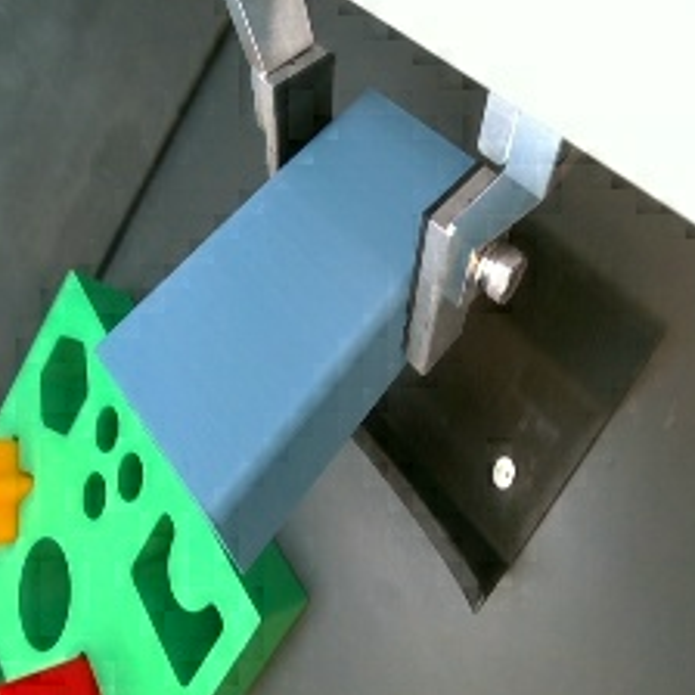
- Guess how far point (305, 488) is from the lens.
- I'd say 13.4 cm.
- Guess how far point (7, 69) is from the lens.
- I'd say 33.4 cm.
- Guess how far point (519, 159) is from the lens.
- I'd say 10.6 cm.
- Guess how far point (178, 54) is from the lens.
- I'd say 35.8 cm.
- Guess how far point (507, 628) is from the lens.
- I'd say 23.4 cm.
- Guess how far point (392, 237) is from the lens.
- I'd say 13.8 cm.
